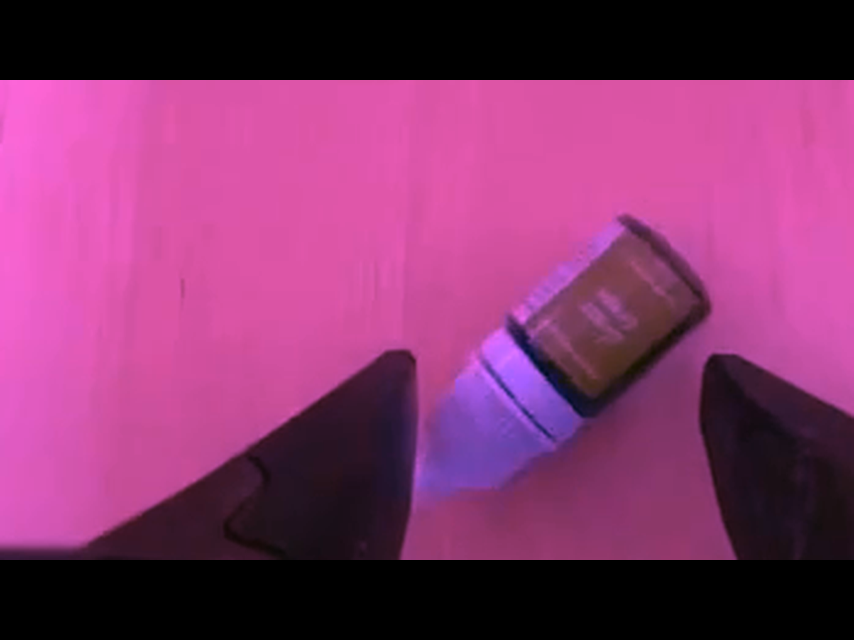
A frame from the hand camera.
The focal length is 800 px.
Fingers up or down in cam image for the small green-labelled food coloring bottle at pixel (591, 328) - up
